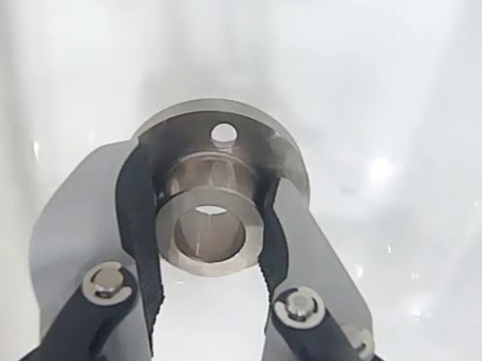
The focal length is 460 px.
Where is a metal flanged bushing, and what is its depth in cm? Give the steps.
Location: (215, 153)
Edges: (211, 100), (242, 269)
Apparent size = sqrt((242 - 211)**2 + (269 - 100)**2) = 172 px
Physical size ~ 4.9 cm
Distance from the camera = focal length * physical size / apparent size = 460 * 4.9 / 172 = 13.1 cm
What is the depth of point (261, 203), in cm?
12.7
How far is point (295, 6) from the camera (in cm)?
13.6
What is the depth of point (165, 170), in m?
0.132
